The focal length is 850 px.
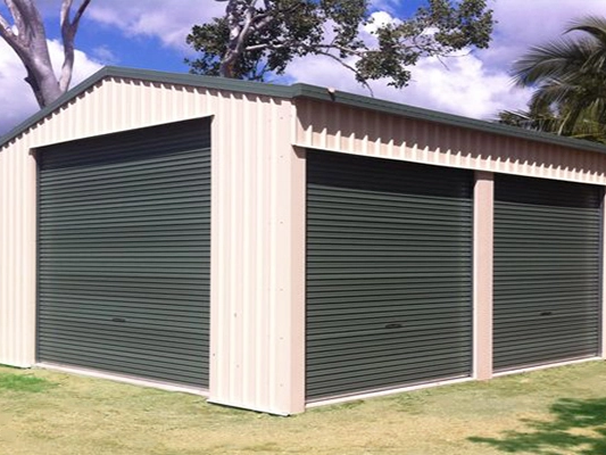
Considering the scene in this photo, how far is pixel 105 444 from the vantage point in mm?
7639

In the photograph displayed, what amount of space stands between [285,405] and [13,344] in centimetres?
575

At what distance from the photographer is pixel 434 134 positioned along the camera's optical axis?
10.8 metres

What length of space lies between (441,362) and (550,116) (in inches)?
409

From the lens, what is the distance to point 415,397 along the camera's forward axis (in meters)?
10.2

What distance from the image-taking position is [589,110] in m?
18.3

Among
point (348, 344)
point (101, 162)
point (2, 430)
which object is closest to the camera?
point (2, 430)

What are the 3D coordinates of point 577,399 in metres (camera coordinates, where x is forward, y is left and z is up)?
(10.08, -3.25, -2.04)

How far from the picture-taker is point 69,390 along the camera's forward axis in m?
10.5

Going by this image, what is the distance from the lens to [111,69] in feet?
36.4

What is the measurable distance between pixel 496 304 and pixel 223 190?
4.62m

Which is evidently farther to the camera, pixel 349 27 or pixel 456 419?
pixel 349 27

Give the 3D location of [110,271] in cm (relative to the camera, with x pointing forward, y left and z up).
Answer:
(1151, 259, -59)

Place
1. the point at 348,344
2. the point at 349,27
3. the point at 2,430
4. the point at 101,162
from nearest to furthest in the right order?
1. the point at 2,430
2. the point at 348,344
3. the point at 101,162
4. the point at 349,27

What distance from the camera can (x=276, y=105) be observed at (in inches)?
356

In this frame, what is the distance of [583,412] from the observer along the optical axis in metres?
9.24

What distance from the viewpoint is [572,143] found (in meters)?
12.8

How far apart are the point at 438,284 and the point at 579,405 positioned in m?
2.39

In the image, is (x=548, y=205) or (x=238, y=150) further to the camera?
(x=548, y=205)

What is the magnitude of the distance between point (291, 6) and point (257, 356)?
64.7ft

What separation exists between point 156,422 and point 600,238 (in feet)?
28.0

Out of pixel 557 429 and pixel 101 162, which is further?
pixel 101 162

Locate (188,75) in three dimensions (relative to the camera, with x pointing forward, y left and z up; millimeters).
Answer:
(9858, 1326, 1753)
